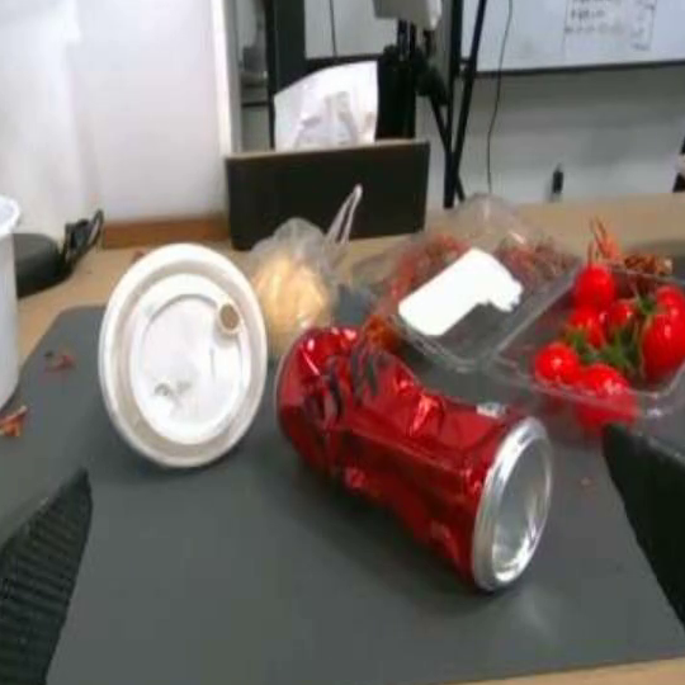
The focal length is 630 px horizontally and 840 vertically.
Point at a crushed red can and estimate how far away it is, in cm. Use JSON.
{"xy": [463, 471], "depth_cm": 23.7}
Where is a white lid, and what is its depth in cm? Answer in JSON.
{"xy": [184, 334], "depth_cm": 32.2}
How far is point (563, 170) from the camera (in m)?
2.89
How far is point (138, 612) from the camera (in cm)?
26.0
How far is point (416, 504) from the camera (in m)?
0.26
